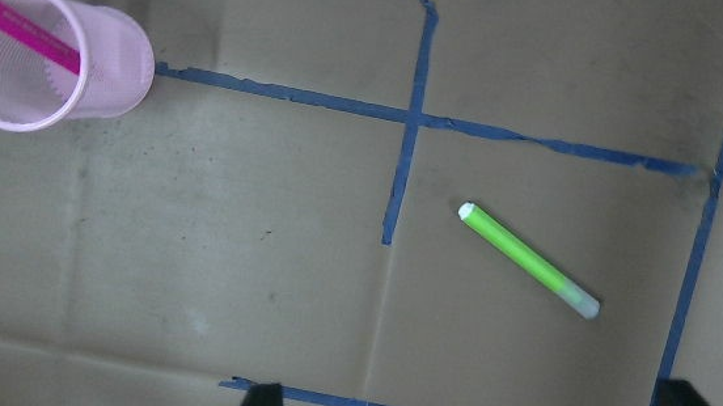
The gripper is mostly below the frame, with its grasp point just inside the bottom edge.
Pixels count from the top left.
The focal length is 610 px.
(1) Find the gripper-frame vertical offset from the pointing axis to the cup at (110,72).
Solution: up by 4.1 inches
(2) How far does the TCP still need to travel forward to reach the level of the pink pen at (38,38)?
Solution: around 9.4 inches
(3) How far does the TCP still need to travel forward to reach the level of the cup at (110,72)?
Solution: around 9.6 inches
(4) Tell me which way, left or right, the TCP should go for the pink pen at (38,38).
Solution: left
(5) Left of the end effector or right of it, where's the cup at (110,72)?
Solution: left
